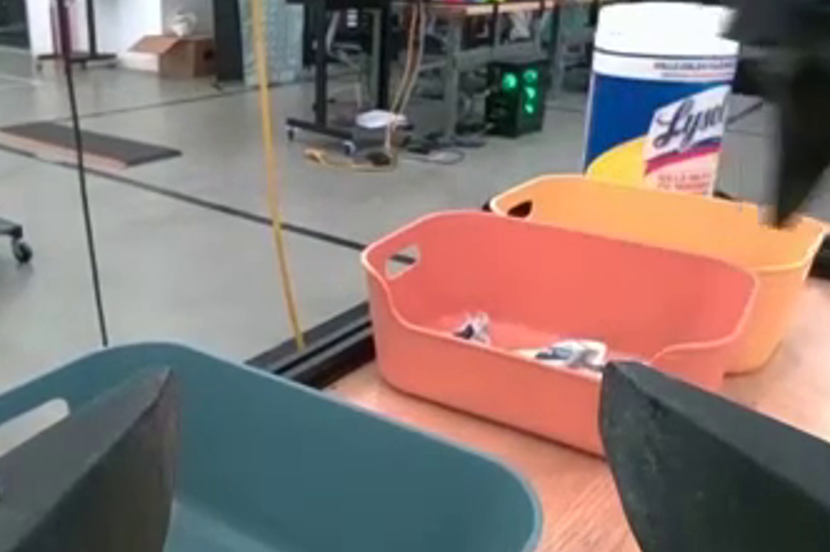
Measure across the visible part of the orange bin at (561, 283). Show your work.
True size ≈ 19.3 cm
Edges: (372, 297), (724, 370)
Apparent size = sqrt((724 - 372)^2 + (370 - 297)^2) = 359 px
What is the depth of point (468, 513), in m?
0.282
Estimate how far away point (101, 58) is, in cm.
508.0
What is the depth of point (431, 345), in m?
0.444
